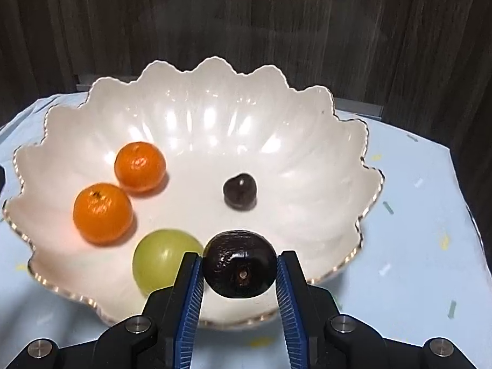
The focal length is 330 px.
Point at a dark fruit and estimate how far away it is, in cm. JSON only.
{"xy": [238, 266], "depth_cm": 11.6}
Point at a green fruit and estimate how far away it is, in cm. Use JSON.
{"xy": [157, 257], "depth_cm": 18.9}
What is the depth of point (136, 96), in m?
0.328
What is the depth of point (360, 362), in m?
0.062
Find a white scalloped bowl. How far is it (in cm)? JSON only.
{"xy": [217, 123], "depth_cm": 33.9}
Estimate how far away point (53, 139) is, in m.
0.265
